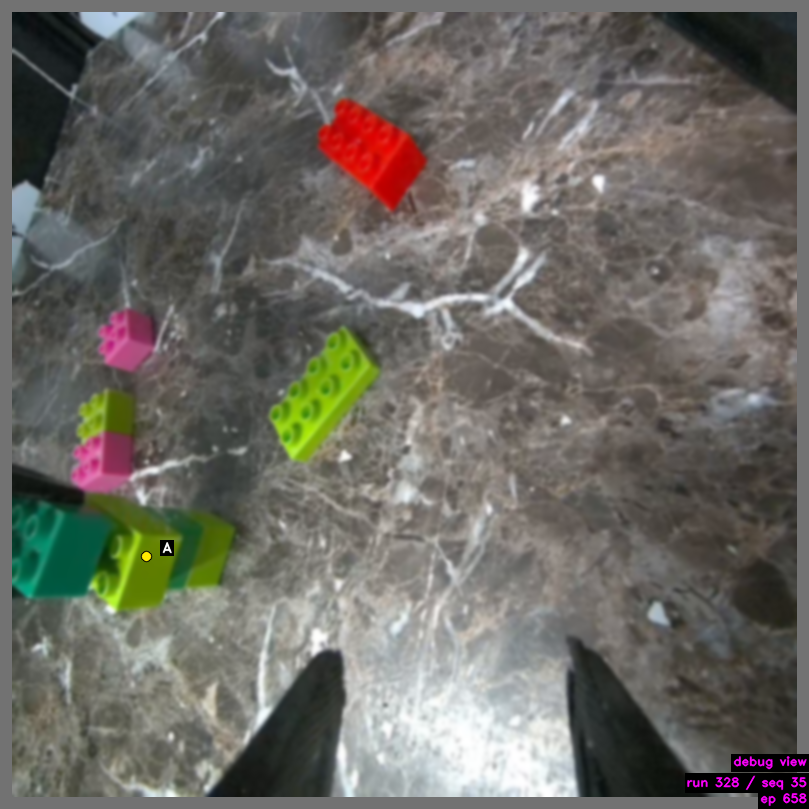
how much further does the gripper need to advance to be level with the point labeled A 8.5 centimeters
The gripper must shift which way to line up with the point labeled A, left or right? left
